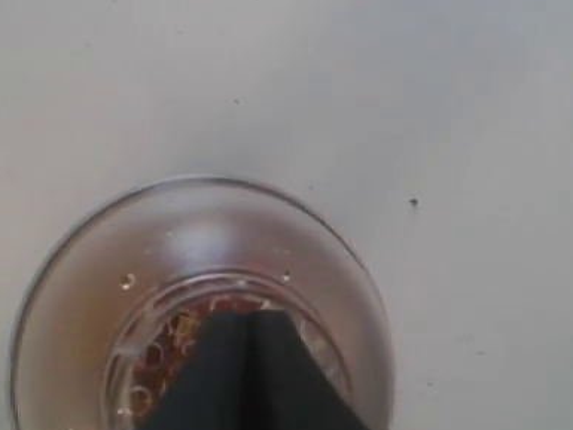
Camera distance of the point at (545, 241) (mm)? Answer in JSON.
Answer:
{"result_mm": 334}
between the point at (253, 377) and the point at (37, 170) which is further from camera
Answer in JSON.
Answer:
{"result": "point at (37, 170)"}
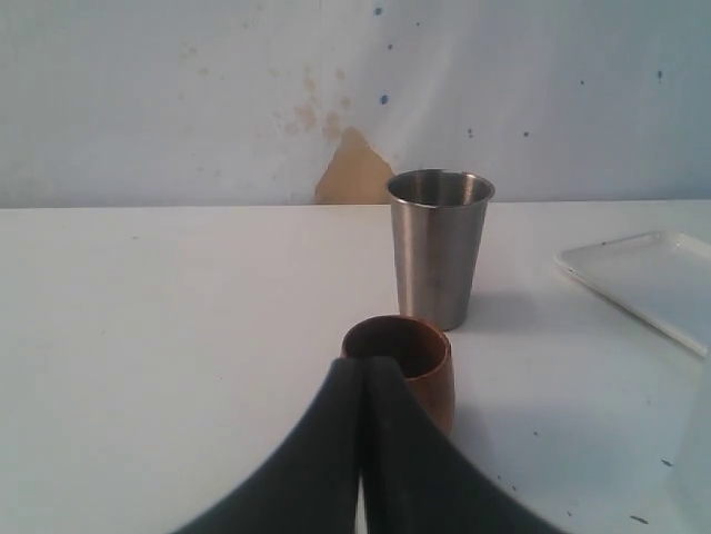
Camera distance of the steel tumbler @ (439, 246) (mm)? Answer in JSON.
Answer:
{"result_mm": 437}
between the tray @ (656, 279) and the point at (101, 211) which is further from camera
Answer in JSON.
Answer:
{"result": "point at (101, 211)"}
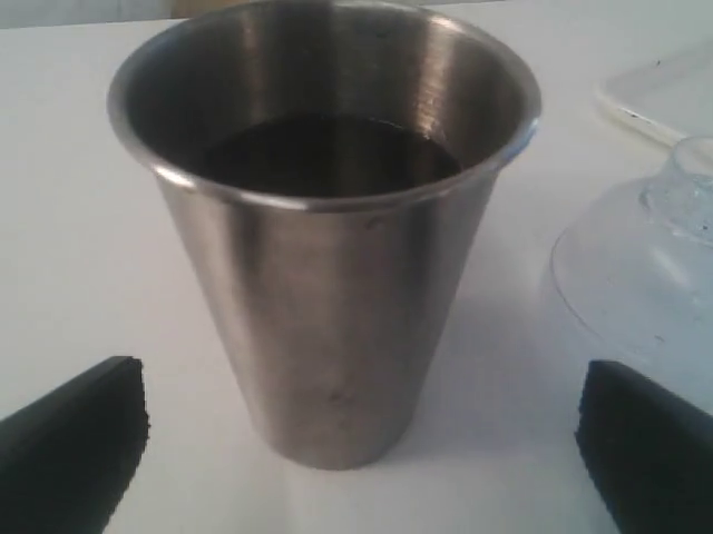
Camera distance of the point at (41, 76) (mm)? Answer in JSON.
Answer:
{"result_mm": 365}
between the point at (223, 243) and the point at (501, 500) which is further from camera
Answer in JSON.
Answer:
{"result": "point at (501, 500)"}
